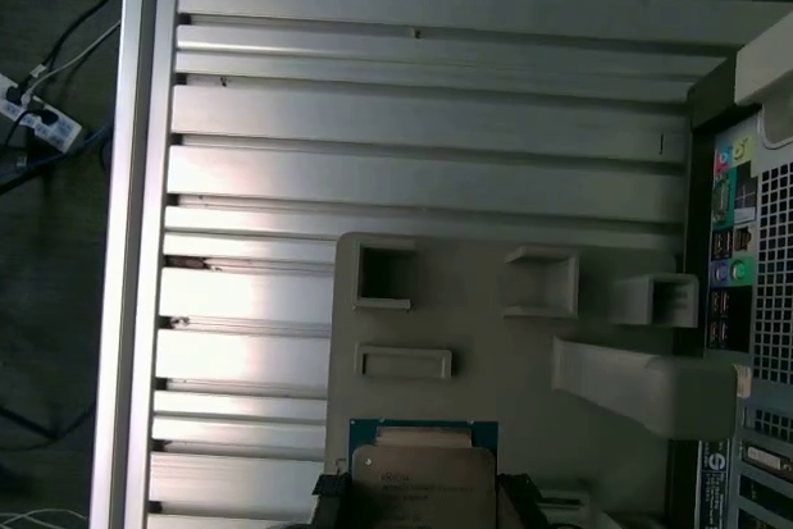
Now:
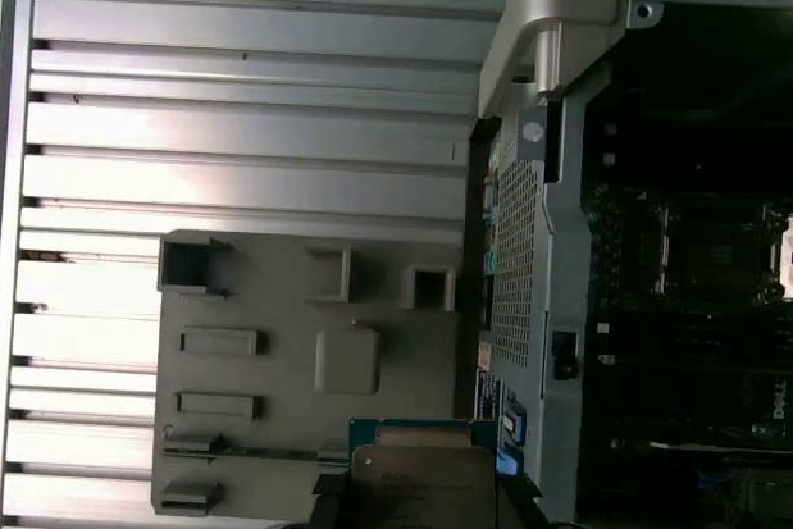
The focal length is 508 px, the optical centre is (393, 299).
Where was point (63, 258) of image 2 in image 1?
[208, 264]
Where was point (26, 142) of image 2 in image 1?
[170, 132]
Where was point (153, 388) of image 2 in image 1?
[320, 416]
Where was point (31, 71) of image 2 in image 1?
[176, 50]
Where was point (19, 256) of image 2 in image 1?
[162, 263]
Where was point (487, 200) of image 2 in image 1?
[723, 201]
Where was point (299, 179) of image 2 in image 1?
[485, 175]
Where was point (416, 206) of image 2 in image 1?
[619, 207]
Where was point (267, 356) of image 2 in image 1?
[458, 379]
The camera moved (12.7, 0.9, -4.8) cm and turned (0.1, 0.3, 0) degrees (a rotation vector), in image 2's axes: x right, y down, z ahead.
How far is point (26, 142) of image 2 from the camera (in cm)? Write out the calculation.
Same point in image 1: (170, 132)
Lens distortion: small
Without the rotation = (170, 132) rotated by (-0.1, -0.3, 0) degrees = (167, 133)
Disparity in x = 167 - 26 = 141 px
Pixels from centre = 167 - 393 = -226 px
Depth = (focal length × move right - pixels from centre × move ahead) / disparity = (508 × 12.7 - (-226) × (-4.8)) / 141 = (6451.6 - 1084.8) / 141 = 5366.8 / 141 = 38.1 cm
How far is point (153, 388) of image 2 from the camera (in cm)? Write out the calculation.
Same point in image 1: (320, 416)
Lens distortion: small
Without the rotation = (320, 416) rotated by (-0.1, -0.3, 0) degrees = (317, 417)
Disparity in x = 317 - 153 = 164 px
Pixels from centre = 317 - 393 = -76 px
Depth = (focal length × move right - pixels from centre × move ahead) / disparity = (508 × 12.7 - (-76) × (-4.8)) / 164 = (6451.6 - 364.8) / 164 = 6086.8 / 164 = 37.1 cm
